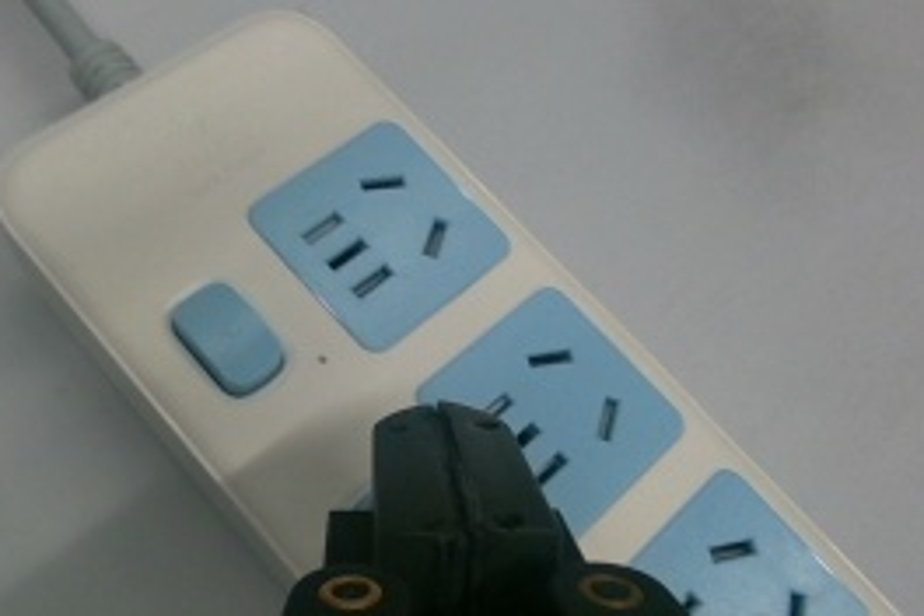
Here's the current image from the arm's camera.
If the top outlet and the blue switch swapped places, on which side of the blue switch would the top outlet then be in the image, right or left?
Left
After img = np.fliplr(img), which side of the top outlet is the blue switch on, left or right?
Right
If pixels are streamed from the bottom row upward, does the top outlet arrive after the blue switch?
Yes
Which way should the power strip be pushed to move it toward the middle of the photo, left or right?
Right
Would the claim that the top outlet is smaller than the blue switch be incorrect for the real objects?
Yes
